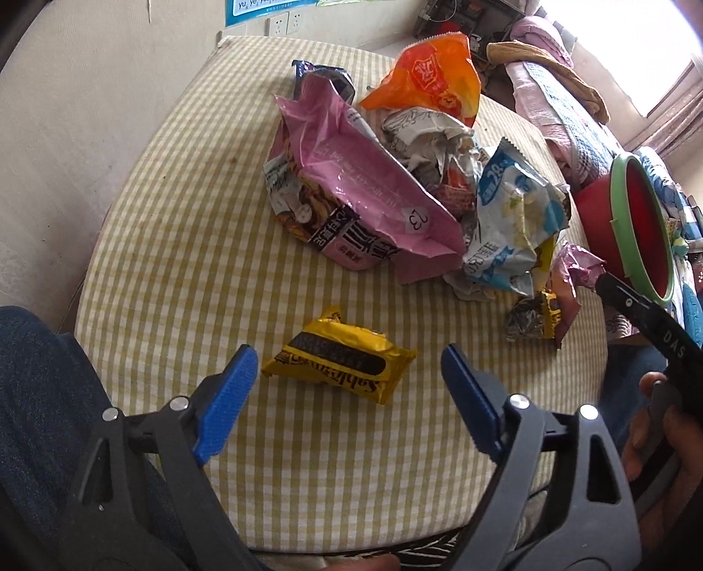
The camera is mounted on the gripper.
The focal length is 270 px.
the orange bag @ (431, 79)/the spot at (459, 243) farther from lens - the orange bag @ (431, 79)
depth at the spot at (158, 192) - 15.5 cm
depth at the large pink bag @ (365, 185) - 14.1 cm
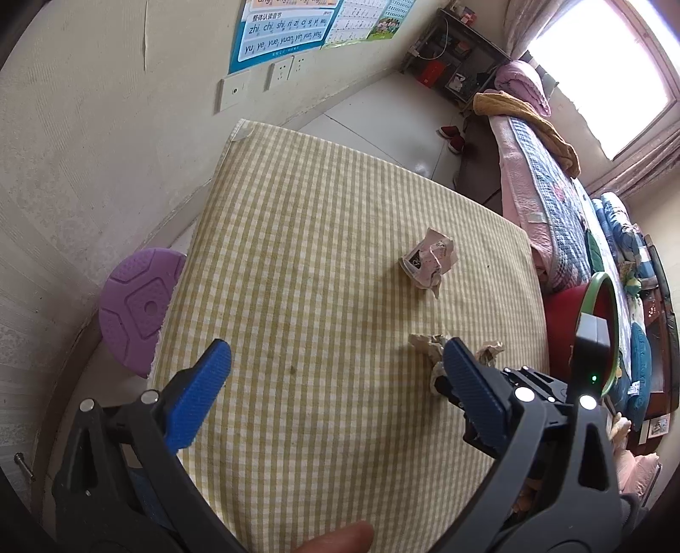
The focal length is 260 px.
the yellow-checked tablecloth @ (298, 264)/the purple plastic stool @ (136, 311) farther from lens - the purple plastic stool
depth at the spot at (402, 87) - 155.2 cm
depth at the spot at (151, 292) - 36.2 cm
